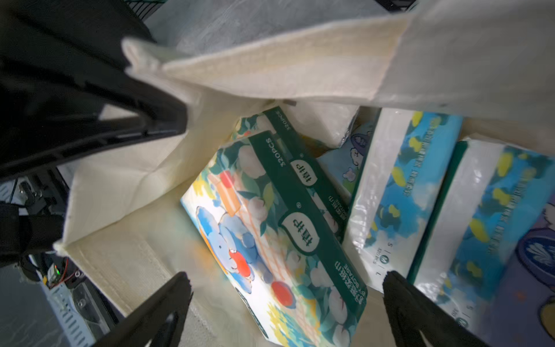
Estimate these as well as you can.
How far to the left or right of where the gripper is pointing is the white elephant-print plastic tissue pack at (264, 234) in millimeters? A rough figure will do.

left: 13

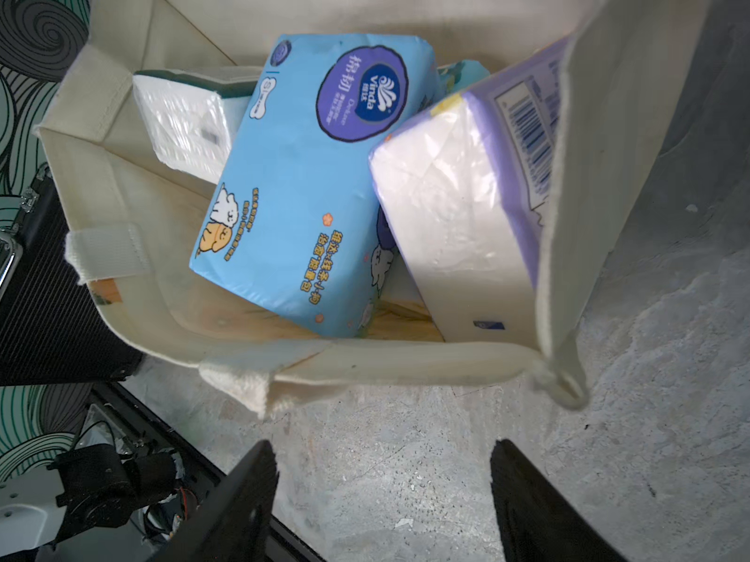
How far to the left or right of where the gripper is pointing is the tissues at (308, 195) in millimeters? A rough figure will do.

left: 35

